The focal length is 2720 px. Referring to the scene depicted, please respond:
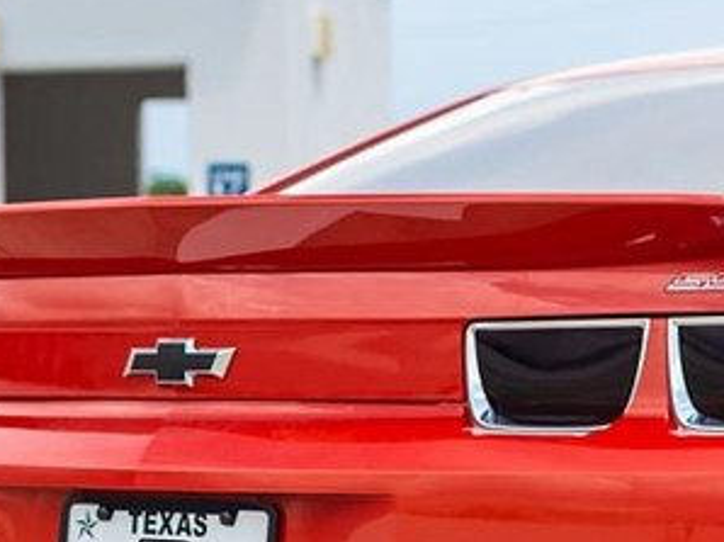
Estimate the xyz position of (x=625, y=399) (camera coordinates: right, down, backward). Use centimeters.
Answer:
(29, 14, -298)

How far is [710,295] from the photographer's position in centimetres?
295

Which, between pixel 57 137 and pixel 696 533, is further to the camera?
pixel 57 137

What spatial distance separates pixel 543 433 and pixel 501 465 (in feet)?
0.20

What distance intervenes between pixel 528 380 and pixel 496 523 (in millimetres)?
175

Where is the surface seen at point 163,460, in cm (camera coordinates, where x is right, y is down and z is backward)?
(-23, 22, -317)

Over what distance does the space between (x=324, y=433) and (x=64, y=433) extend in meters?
0.37

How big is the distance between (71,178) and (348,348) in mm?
21486

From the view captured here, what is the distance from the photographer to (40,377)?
11.0 ft

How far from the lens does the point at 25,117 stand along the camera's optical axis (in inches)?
921

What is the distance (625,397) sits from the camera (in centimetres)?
298

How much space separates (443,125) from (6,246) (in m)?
1.22

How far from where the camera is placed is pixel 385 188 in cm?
413

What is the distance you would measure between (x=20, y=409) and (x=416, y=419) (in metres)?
0.58

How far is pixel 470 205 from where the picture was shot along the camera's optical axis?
302 centimetres

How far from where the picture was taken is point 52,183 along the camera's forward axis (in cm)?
2437

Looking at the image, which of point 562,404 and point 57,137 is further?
point 57,137

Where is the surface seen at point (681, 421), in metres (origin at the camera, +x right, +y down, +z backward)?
(0.35, 0.16, -2.94)

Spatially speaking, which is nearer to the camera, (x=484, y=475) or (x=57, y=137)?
(x=484, y=475)

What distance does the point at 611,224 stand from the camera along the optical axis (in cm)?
297

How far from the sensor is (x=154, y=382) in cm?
325
